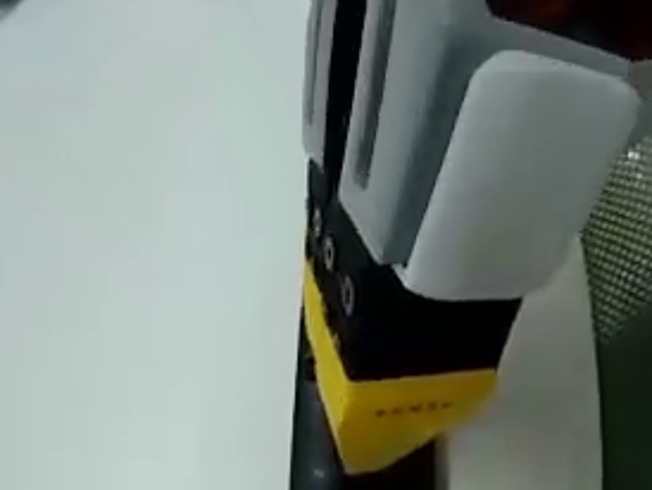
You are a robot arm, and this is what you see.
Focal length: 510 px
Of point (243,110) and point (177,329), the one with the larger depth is point (243,110).
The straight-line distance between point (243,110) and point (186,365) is 12 centimetres.
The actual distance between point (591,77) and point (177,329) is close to 15 centimetres.
